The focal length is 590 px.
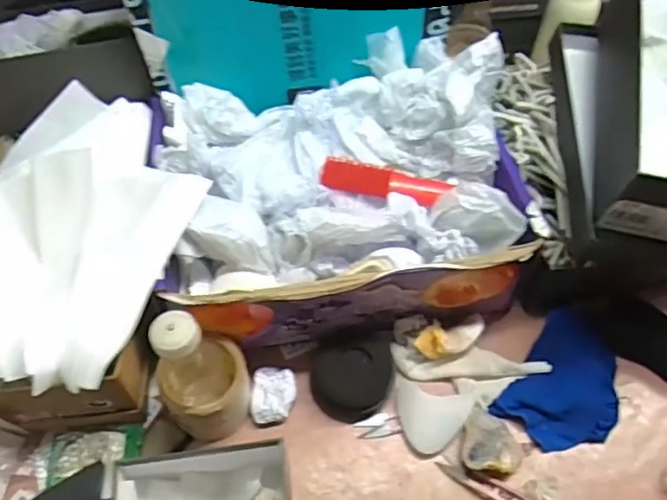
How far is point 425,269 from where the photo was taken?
602 millimetres

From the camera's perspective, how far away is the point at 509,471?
60.6 centimetres

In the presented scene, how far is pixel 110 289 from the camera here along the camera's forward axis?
0.58 meters

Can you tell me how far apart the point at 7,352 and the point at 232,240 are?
22.9 cm

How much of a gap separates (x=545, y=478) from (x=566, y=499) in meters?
0.03

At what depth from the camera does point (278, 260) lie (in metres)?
0.64

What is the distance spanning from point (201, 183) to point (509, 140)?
36.3cm

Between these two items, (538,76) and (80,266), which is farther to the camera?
(538,76)

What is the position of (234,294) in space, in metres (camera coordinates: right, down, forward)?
(-0.096, 0.043, 0.573)

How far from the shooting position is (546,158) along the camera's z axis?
2.213ft

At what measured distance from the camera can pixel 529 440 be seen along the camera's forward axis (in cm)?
63.2

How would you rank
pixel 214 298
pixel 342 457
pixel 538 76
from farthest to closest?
pixel 538 76 → pixel 342 457 → pixel 214 298

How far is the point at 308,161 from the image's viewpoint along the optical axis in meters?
0.69

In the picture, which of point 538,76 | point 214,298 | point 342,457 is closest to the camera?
point 214,298

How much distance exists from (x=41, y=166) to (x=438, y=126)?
432 millimetres

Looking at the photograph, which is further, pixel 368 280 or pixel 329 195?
pixel 329 195

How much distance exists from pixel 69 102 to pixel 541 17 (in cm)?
65.3

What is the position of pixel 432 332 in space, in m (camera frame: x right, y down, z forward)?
(0.110, 0.092, 0.661)

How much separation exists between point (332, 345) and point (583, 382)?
0.27m

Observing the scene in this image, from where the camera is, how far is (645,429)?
64.0 cm

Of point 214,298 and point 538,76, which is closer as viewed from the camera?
point 214,298

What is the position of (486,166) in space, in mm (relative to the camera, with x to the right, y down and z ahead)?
(171, -93, 666)

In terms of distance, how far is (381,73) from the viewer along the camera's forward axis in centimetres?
69.1
